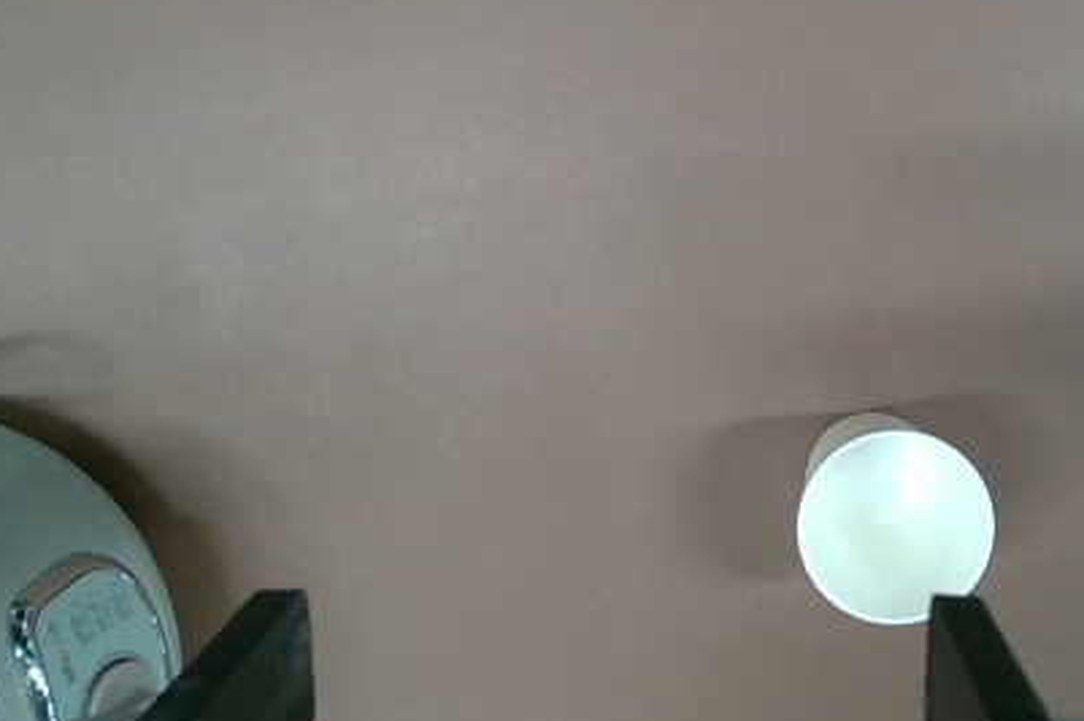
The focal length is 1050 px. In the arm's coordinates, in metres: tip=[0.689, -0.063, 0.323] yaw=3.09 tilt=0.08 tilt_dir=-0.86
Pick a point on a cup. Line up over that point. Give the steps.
Cup: pixel (931, 525)
Spot straight below the gripper: (700, 363)
Error right in the image: about 0.097 m
Error up in the image: about -0.063 m
Image right, in the arm's axes = (cos(yaw), sin(yaw)) = (cos(3.09), sin(3.09)) = (-0.999, 0.052)
Image up, in the arm's axes = (-sin(yaw), cos(yaw)) = (-0.052, -0.999)
Move = error right * image right + error up * image up = 0.097 * (-0.999, 0.052) + (-0.063) * (-0.052, -0.999) = (-0.094, 0.068) m
New position = tip + move = (0.689, -0.063) + (-0.094, 0.068) = (0.595, 0.005) m
Distance to move = sqrt((-0.094)^2 + 0.068^2) = 0.116 m
Already lined up (within 0.02 m)? 0.116 >= 0.02, so no
